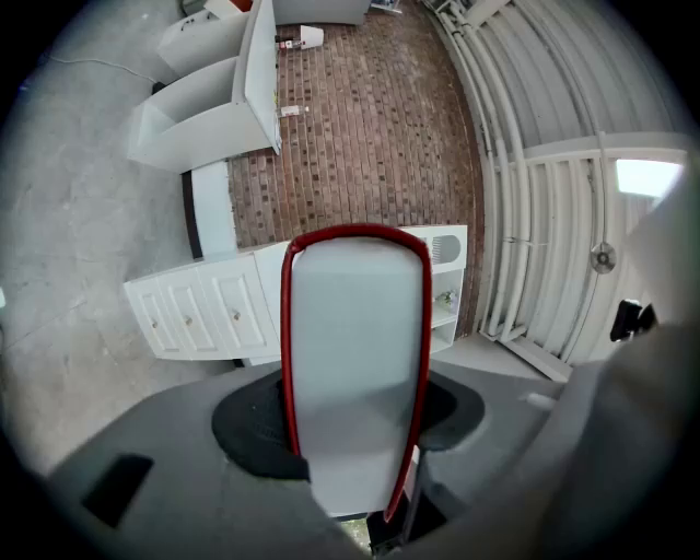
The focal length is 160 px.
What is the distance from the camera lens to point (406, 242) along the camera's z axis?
74mm

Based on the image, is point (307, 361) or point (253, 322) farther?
point (253, 322)

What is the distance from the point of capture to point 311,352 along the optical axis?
0.067m

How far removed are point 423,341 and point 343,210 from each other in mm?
1142

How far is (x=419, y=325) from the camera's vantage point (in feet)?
0.226

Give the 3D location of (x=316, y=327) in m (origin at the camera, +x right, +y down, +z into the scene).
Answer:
(-0.015, 0.022, 0.068)

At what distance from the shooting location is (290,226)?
1.053m

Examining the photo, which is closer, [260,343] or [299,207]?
[260,343]

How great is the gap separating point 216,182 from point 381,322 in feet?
4.459

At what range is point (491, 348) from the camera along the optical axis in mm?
1472

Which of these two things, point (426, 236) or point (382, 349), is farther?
point (426, 236)

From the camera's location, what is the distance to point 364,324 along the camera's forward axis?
0.219ft

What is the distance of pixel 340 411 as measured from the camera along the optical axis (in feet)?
0.214

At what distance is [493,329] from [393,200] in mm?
1659

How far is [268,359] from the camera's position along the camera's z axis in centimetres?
56.8

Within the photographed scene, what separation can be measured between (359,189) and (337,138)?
0.404 metres

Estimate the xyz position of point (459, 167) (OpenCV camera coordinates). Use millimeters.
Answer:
(981, -985, 1167)
